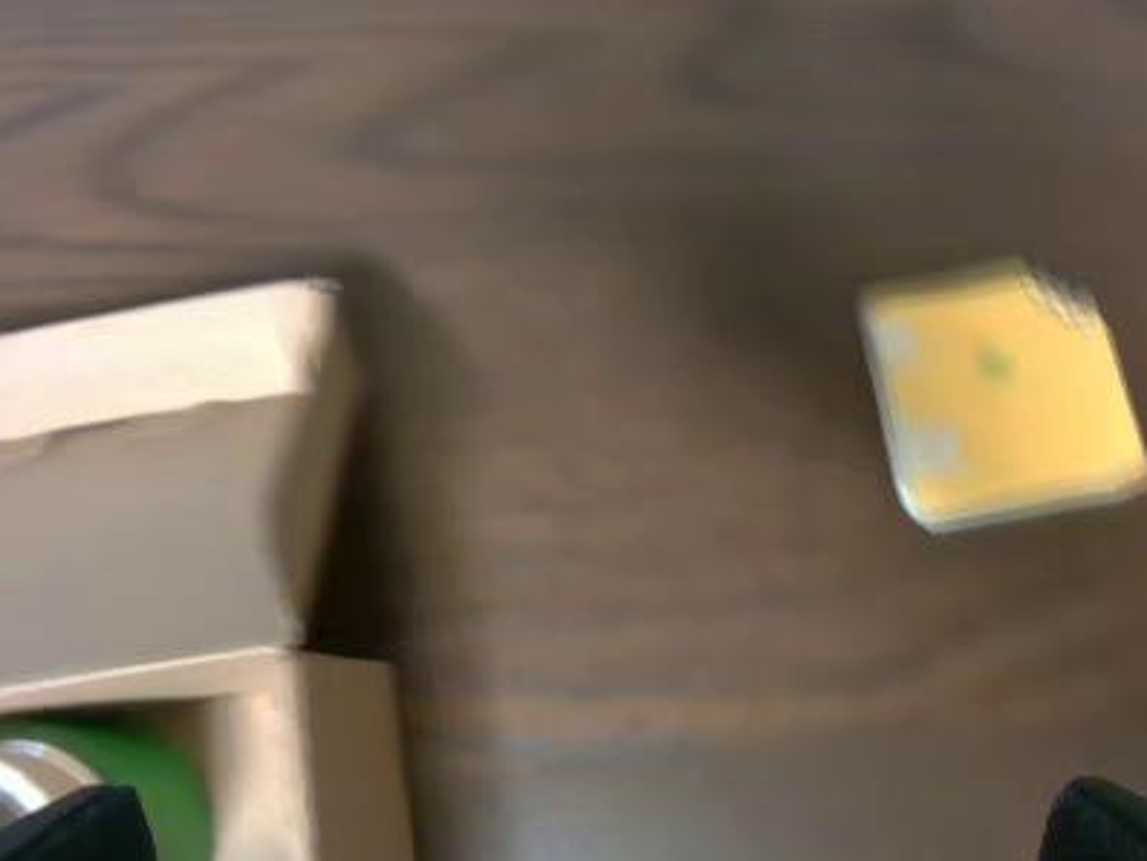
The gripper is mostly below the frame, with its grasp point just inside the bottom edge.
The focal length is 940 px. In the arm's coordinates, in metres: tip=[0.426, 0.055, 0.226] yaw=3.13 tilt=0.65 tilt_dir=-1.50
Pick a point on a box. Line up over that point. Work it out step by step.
Box: pixel (56, 559)
Where the gripper would land: (633, 756)
Offset right in the picture ~ -0.175 m
Offset up in the picture ~ 0.058 m
Picture right, in the arm's axes = (cos(yaw), sin(yaw)) = (cos(3.13), sin(3.13)) = (-1.000, 0.012)
Picture up, in the arm's axes = (-sin(yaw), cos(yaw)) = (-0.012, -1.000)
Move = offset right * picture right + offset up * picture up = -0.175 * (-1.000, 0.012) + 0.058 * (-0.012, -1.000) = (0.174, -0.060) m
Target = tip + move = (0.426, 0.055) + (0.174, -0.060) = (0.600, -0.005) m
Length of the move = sqrt(0.174**2 + (-0.060)**2) = 0.184 m
Lined up already (within 0.02 m)? 0.184 >= 0.02, so no
